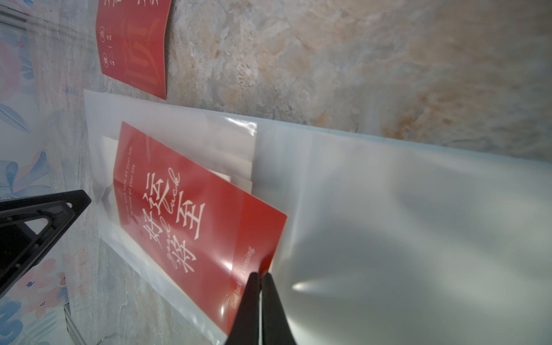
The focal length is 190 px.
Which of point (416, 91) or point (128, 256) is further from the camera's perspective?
point (128, 256)

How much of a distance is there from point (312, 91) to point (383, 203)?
61mm

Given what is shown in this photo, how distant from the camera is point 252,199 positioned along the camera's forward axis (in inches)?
3.95

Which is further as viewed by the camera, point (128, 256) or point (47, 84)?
point (47, 84)

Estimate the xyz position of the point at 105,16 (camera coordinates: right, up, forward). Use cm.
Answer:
(-17.3, 15.9, 21.1)

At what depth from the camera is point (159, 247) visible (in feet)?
0.48

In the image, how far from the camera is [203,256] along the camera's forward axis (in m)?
0.12

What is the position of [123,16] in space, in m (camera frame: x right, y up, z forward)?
(-0.138, 0.144, 0.190)

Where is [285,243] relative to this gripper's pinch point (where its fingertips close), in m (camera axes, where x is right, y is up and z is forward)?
(0.011, 0.013, 0.014)

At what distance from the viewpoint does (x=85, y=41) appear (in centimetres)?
26.2

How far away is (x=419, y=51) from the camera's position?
7.7 cm

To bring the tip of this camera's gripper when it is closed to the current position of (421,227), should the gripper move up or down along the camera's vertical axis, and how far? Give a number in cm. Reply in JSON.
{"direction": "up", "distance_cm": 3.1}

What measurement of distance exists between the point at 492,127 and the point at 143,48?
23.8cm

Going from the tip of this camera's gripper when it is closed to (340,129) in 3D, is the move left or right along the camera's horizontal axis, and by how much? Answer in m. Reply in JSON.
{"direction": "right", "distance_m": 0.037}

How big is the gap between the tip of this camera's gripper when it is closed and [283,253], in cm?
2.0

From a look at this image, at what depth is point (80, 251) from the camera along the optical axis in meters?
0.39

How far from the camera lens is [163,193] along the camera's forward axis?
5.27 inches

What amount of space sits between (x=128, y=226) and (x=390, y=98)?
207 millimetres

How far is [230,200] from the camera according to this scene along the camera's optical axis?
4.19 inches

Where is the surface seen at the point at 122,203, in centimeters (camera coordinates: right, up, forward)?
(-12.6, -2.6, 17.2)

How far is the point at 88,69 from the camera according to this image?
26.6 cm

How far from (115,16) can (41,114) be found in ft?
1.51

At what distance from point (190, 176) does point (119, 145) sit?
0.312 feet

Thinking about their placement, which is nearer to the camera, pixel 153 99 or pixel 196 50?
pixel 196 50

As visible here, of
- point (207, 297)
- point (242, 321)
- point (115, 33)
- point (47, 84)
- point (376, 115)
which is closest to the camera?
point (242, 321)

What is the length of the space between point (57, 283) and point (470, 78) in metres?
0.88

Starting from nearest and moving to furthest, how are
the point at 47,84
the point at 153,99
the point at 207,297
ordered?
the point at 207,297 → the point at 153,99 → the point at 47,84
